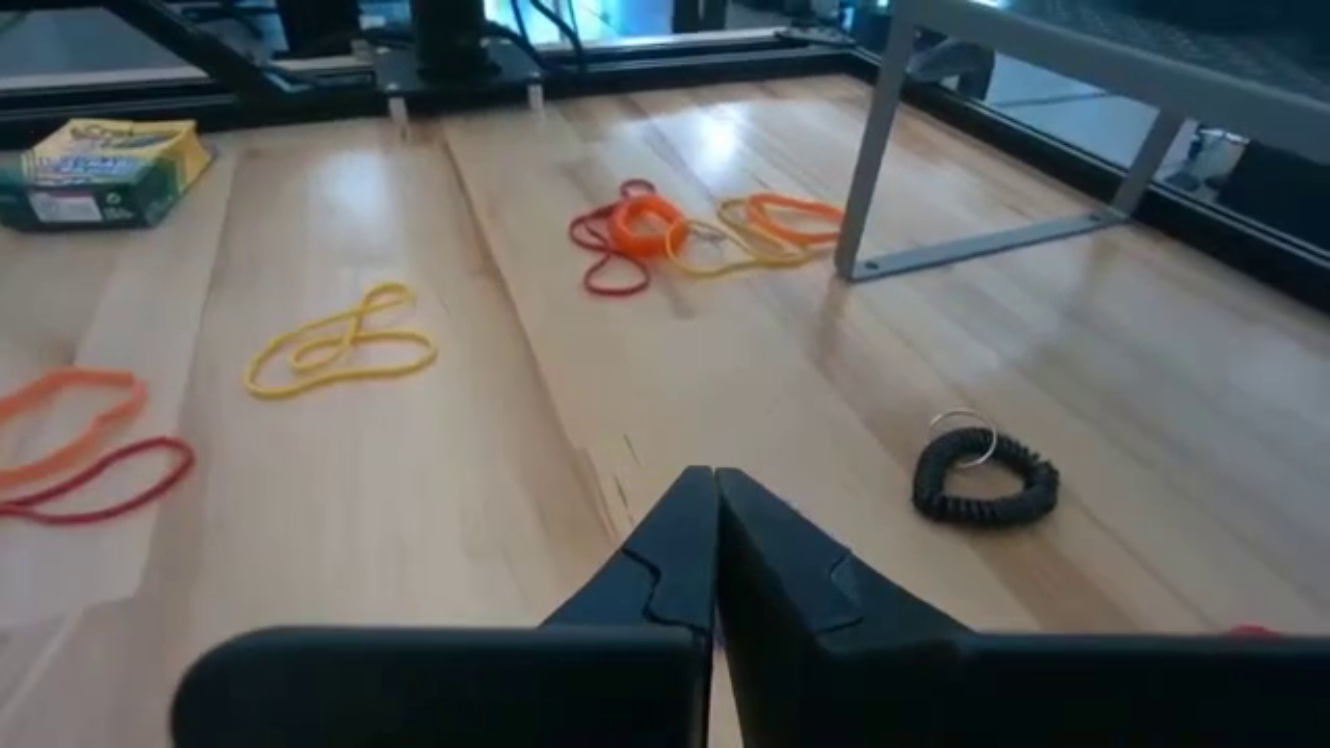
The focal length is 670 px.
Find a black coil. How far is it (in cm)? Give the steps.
Location: (1013, 510)
Opposite edges: (915, 477), (1058, 477)
Size in the image = 1058 - 915 = 143 px
Physical size ≈ 5.0 cm
Distance = focal length * physical size / size in the image = 670 * 5.0 / 143 = 23.4 cm
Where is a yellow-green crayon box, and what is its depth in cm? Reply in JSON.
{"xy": [104, 177], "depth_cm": 36.4}
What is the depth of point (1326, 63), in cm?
18.4
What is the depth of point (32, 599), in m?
0.197
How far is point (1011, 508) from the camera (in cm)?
22.5
